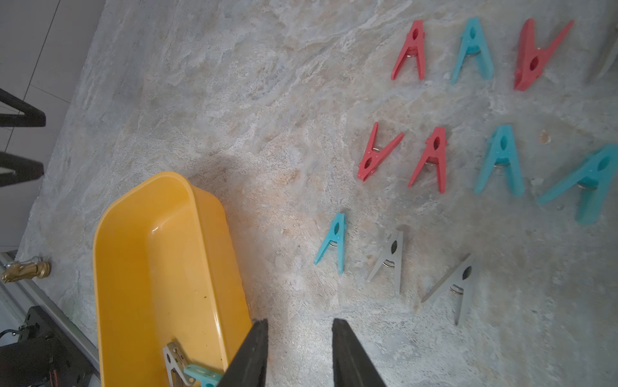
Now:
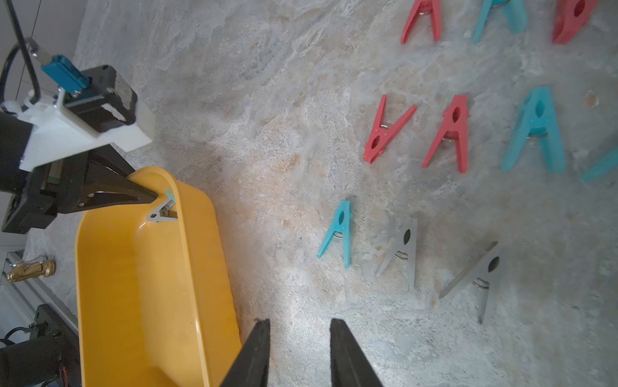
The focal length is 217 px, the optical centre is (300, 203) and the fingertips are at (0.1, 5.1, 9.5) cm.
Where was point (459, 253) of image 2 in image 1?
[439, 263]
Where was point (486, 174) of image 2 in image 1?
[461, 195]
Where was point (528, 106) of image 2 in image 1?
[494, 139]
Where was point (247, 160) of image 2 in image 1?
[251, 173]
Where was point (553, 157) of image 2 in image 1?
[515, 183]
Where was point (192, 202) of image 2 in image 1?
[207, 206]
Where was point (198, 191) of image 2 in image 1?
[211, 195]
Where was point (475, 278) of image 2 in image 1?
[452, 285]
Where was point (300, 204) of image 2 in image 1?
[299, 214]
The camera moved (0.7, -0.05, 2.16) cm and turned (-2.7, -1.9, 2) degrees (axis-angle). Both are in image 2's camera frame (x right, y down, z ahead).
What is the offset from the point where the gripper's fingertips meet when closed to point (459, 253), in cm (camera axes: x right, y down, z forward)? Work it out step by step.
In image 1: (439, 263)
Lens distortion: small
With the camera's turn undone = (439, 263) rotated by (2.7, 1.9, -2) degrees = (450, 248)
Shift in x = 450 - 459 = -9 px, too small to triangulate
Depth ≈ 16.8 cm
Right of the camera ≈ 12.4 cm
Down from the camera ≈ 3.6 cm
From the fingertips = (right, down, depth) - fingertips = (12.4, 3.6, 16.8) - (0.1, 5.1, 9.5) = (12.3, -1.5, 7.3) cm
Between the fingers? no
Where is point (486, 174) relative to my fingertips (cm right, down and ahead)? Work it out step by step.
In image 1: (461, 195)
Lens distortion: small
With the camera's turn undone = (461, 195) rotated by (2.7, 1.9, -2) degrees = (472, 178)
Shift in x = 472 - 486 = -14 px
Pixels from centre = 472 - 300 = 172 px
Depth = (focal length · move right - pixels from centre · move ahead) / shift = (217 · 0.7 - 172 · 2.16) / (-14) = (151.9 - 371.52) / (-14) = -219.62 / (-14) = 15.7 cm
Right of the camera = (x - centre x) · depth / focal length = (486 - 300) · 15.7 / 217 = 13.5 cm
Down from the camera = (y - centre y) · depth / focal length = (174 - 203) · 15.7 / 217 = -2.1 cm
From the fingertips = (right, down, depth) - fingertips = (13.5, -2.1, 15.7) - (0.1, 5.1, 9.5) = (13.4, -7.2, 6.2) cm
Between the fingers? no
